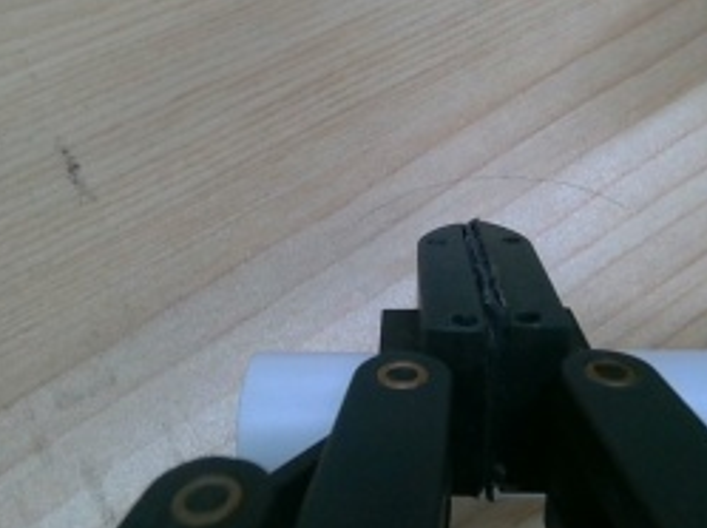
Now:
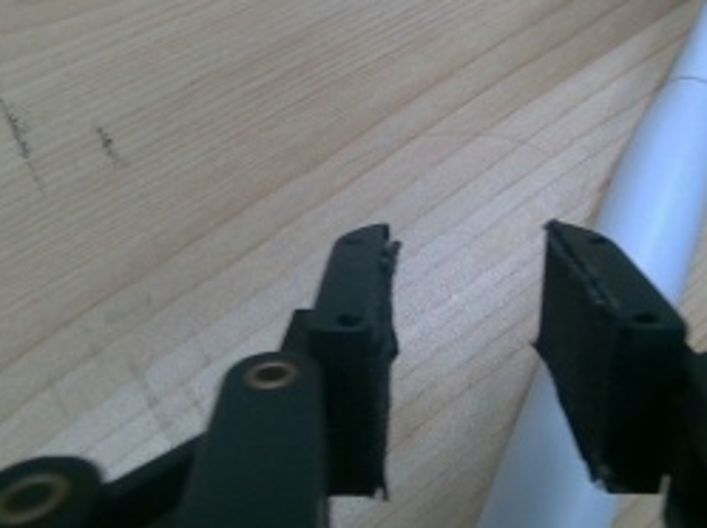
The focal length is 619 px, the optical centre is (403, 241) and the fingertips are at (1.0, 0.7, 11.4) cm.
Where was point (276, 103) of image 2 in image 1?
[287, 127]
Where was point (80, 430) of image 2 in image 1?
out of view
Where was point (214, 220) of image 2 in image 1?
[201, 276]
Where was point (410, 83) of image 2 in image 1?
[457, 109]
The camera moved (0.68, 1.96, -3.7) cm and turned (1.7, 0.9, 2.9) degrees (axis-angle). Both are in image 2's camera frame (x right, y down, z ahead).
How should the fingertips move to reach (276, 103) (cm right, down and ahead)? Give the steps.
Same point in image 1: (287, 127)
Lens distortion: small
With the camera's turn undone = (287, 127) rotated by (-1.7, -0.9, -2.9) degrees = (272, 152)
Shift in y = 152 - 103 = 49 px
Pixels from centre = 152 - 241 = -89 px
Depth = (focal length * move down - pixels from centre * move ahead) / shift = (619 * 1.96 - (-89) * (-3.7)) / 49 = (1213.24 - 329.3) / 49 = 883.94 / 49 = 18.0 cm
Right of the camera = (x - centre x) * depth / focal length = (276 - 403) * 18.0 / 619 = -3.7 cm
Down from the camera = (y - centre y) * depth / focal length = (103 - 241) * 18.0 / 619 = -4.0 cm
Offset = (right, down, depth) - fingertips = (-3.7, -4.0, 18.0) - (1.0, 0.7, 11.4) = (-4.7, -4.7, 6.6) cm
Would the fingertips close on that exact spot? no
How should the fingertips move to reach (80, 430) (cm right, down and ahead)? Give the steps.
Same point in image 1: out of view, so can't triangulate
Depth by eye ~ 14.9 cm
Right of the camera = (x - centre x) * depth / focal length = (80 - 403) * 14.9 / 619 = -7.8 cm
Down from the camera = (y - centre y) * depth / focal length = (430 - 241) * 14.9 / 619 = 4.5 cm
Offset = (right, down, depth) - fingertips = (-7.8, 4.5, 14.9) - (1.0, 0.7, 11.4) = (-8.8, 3.8, 3.5) cm
Would the fingertips close on that exact spot? no
